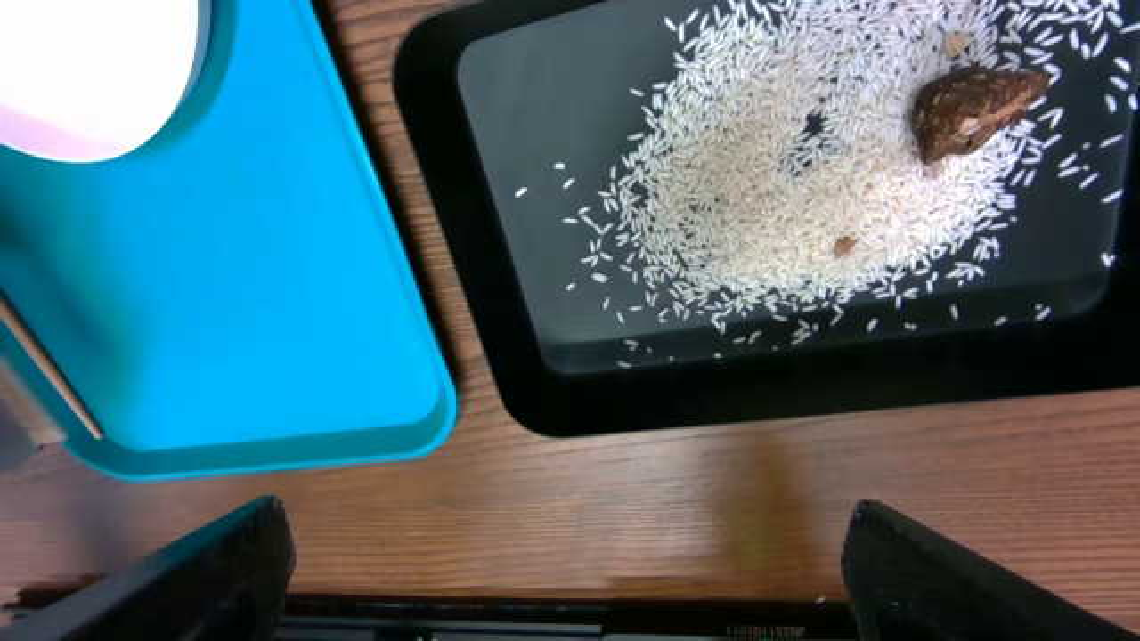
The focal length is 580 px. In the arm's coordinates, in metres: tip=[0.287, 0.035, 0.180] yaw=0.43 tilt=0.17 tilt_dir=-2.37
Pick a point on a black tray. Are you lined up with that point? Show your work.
Black tray: at (488, 141)
Going straight down, the gripper lands at: (636, 204)
Gap right in the image ~ -0.067 m
Gap up in the image ~ 0.024 m
Image right, in the arm's axes = (cos(yaw), sin(yaw)) = (cos(0.43), sin(0.43)) = (0.909, 0.417)
Image up, in the arm's axes = (-sin(yaw), cos(yaw)) = (-0.417, 0.909)
Move = gap right * image right + gap up * image up = -0.067 * (0.909, 0.417) + 0.024 * (-0.417, 0.909) = (-0.071, -0.006) m
Goal = tip + move = (0.287, 0.035) + (-0.071, -0.006) = (0.216, 0.029) m
Distance to move = sqrt((-0.071)**2 + (-0.006)**2) = 0.071 m
Lined up (within 0.02 m)? 0.071 >= 0.02, so no
